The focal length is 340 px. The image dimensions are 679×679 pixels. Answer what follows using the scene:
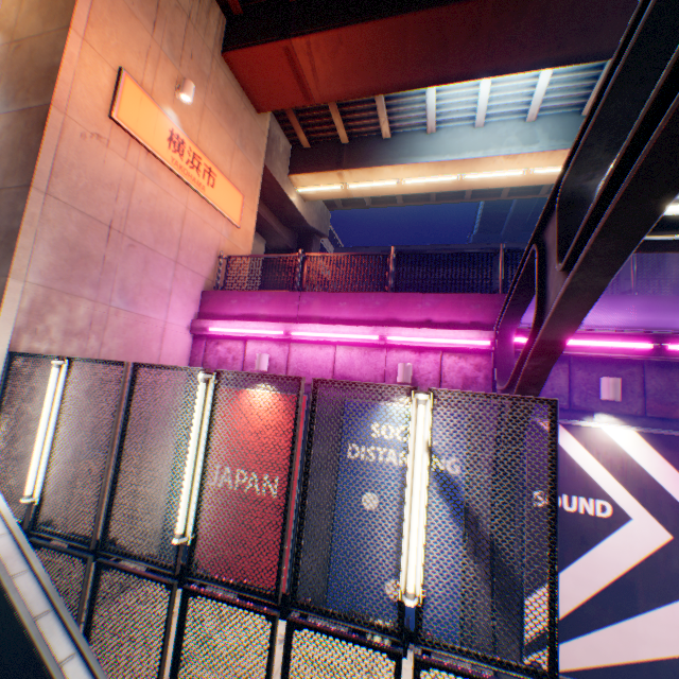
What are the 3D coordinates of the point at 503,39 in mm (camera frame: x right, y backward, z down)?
(4138, -8570, -7566)

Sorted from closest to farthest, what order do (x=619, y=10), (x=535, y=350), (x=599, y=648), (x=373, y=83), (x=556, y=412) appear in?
(x=556, y=412) < (x=535, y=350) < (x=599, y=648) < (x=619, y=10) < (x=373, y=83)

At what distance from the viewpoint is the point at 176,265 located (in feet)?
27.8

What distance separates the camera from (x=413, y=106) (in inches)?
496

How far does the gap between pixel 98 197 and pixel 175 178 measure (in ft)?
7.47

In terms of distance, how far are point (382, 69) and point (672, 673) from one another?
47.0 ft

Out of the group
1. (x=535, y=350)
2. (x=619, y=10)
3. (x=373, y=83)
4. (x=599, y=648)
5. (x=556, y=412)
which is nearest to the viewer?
(x=556, y=412)

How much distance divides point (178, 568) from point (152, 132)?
835cm

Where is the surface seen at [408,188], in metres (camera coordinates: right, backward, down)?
(3.08, -15.05, -6.70)

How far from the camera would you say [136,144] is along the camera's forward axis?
722cm

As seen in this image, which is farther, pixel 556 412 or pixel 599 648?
pixel 599 648

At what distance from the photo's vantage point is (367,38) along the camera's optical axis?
349 inches

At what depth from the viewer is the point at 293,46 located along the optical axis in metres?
9.24

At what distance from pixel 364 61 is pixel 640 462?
37.7 feet

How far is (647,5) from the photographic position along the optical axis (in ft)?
6.18

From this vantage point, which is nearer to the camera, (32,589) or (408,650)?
(32,589)

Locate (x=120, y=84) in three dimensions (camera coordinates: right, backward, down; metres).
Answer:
(-4.33, -6.70, -5.04)

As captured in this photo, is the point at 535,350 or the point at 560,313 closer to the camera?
the point at 560,313

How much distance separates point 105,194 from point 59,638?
690 centimetres

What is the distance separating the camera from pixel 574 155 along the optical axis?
2771mm

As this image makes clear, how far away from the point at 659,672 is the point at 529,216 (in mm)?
50845

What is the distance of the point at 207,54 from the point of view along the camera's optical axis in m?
9.16

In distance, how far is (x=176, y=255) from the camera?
333 inches
